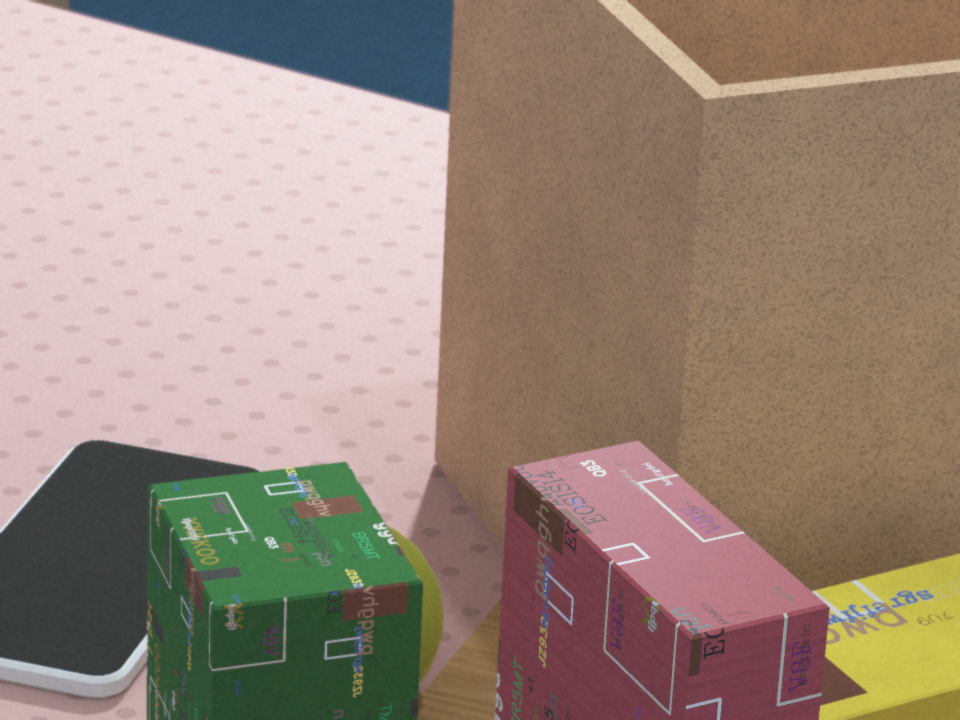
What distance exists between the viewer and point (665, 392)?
1.14 m

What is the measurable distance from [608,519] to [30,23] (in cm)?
85.3

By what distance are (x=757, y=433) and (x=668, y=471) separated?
21.2 cm

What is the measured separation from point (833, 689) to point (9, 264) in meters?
0.51

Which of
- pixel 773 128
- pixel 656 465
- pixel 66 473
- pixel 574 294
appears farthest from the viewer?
pixel 66 473

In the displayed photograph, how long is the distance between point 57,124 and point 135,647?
0.45 meters

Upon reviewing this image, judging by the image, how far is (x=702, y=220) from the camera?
3.608 feet

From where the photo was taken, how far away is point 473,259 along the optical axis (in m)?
1.28

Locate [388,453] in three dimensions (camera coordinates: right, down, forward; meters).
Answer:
(-0.033, 0.033, 1.352)

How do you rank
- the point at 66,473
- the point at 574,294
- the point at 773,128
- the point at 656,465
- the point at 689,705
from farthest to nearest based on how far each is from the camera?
the point at 66,473 → the point at 574,294 → the point at 773,128 → the point at 656,465 → the point at 689,705

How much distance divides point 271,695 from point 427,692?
7.30 inches

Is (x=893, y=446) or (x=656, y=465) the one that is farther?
(x=893, y=446)

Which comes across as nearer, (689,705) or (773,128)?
(689,705)

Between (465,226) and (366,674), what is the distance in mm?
287

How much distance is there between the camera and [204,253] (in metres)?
1.50

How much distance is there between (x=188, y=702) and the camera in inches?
41.20

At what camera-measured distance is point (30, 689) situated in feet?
3.93

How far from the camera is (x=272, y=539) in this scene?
3.415 feet

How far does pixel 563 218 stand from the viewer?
3.931 ft

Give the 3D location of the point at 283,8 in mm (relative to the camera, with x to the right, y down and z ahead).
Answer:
(-196, -351, 3773)

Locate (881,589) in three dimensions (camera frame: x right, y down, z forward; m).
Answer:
(0.119, 0.068, 1.125)

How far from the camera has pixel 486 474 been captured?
1296 mm

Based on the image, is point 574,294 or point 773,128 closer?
point 773,128
